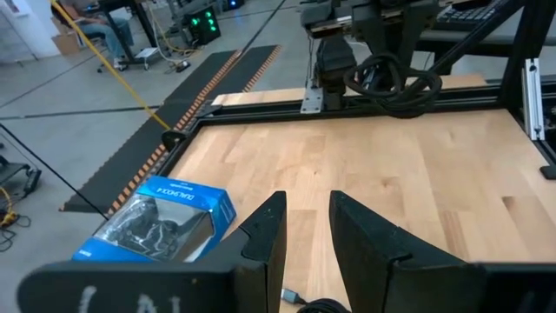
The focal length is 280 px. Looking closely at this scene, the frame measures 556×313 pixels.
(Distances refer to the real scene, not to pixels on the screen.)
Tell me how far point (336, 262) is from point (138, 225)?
30.9 centimetres

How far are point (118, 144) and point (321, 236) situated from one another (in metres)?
2.75

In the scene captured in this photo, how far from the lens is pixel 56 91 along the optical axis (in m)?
4.37

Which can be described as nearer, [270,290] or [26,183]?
[270,290]

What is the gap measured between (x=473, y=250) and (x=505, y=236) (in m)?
0.05

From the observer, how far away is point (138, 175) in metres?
2.20

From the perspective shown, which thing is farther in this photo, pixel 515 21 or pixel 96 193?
pixel 96 193

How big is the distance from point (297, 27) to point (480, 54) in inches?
164.39

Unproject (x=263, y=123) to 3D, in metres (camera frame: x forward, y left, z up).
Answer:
(0.736, 0.044, 0.094)

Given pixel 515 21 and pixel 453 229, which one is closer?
pixel 453 229

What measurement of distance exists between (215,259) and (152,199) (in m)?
0.47

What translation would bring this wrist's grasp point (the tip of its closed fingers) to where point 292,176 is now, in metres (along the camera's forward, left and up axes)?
(0.451, -0.014, -0.015)

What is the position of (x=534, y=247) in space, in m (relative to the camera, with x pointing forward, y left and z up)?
(0.361, -0.330, -0.114)

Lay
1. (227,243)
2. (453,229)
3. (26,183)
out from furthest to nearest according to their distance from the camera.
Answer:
(26,183) > (453,229) > (227,243)

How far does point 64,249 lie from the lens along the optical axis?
5.738 feet

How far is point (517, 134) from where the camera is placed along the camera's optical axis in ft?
1.72

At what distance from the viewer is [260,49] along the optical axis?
4061 millimetres

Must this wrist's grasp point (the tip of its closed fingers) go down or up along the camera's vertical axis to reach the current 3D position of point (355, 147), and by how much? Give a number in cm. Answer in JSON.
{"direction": "up", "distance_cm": 4.3}

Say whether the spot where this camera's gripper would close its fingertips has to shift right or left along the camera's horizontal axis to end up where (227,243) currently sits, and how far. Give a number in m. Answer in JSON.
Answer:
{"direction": "left", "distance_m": 0.023}

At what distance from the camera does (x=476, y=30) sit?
521 mm

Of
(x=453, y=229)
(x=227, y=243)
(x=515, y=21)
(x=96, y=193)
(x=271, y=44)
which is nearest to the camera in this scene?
(x=227, y=243)

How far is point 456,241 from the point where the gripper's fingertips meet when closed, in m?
0.38

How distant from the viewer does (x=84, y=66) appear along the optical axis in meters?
5.20

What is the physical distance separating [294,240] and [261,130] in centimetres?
33.8

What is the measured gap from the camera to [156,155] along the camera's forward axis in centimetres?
236.8

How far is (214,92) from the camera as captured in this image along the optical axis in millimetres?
3132

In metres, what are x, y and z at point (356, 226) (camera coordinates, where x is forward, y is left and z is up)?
(0.075, -0.020, -0.018)
